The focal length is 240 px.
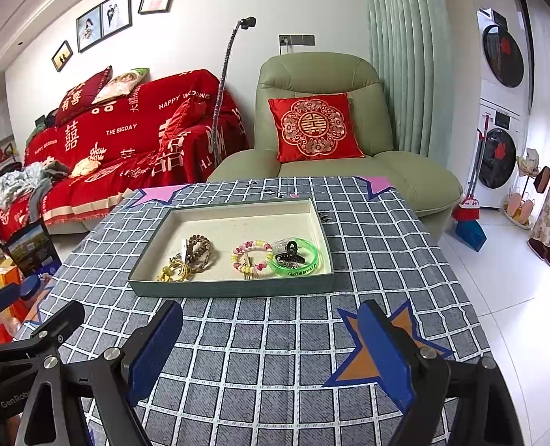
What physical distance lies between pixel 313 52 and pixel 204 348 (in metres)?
1.504

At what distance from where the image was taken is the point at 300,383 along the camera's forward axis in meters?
0.205

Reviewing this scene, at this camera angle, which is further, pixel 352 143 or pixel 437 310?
pixel 352 143

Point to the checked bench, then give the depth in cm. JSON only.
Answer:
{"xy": [260, 383], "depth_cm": 20.8}

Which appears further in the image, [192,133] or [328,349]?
[192,133]

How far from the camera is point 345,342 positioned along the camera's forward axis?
0.793ft

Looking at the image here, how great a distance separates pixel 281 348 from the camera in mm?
243

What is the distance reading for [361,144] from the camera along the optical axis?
3.761 ft

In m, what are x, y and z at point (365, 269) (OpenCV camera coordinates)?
(0.135, 0.068, 0.340)

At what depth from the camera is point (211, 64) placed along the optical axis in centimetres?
150.3

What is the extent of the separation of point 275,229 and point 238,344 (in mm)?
230

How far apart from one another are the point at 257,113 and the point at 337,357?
130.6cm

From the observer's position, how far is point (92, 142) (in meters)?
1.493

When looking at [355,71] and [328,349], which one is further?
[355,71]

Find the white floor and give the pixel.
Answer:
[512, 285]

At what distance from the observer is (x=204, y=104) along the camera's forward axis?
132.8 cm

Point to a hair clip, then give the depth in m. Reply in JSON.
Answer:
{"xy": [289, 251], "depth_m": 0.356}

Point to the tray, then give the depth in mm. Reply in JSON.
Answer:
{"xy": [236, 287], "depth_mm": 297}

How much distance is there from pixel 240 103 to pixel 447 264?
1728 mm

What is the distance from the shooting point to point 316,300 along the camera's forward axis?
0.298 m

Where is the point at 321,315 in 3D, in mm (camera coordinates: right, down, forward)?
(58, 113, 278)
